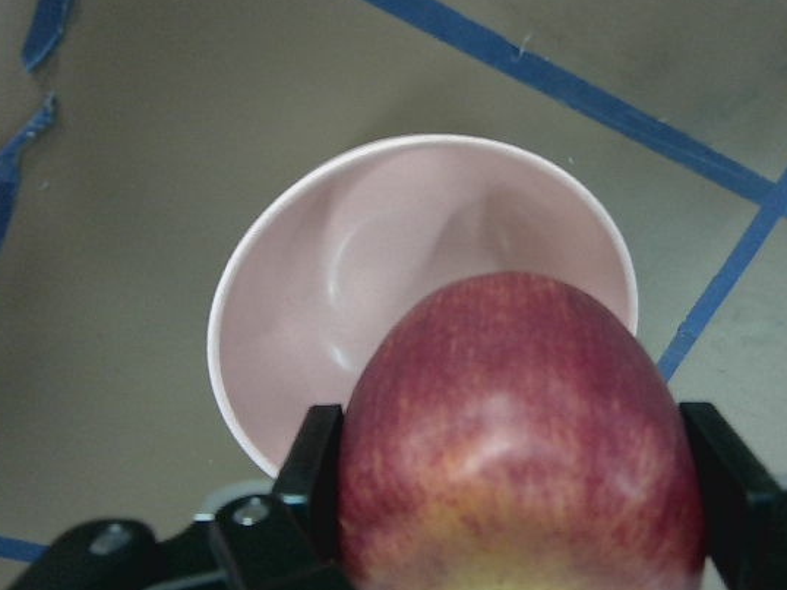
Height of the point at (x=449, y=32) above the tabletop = 0 mm.
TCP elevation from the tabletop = 92 mm.
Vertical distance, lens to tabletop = 218 mm.
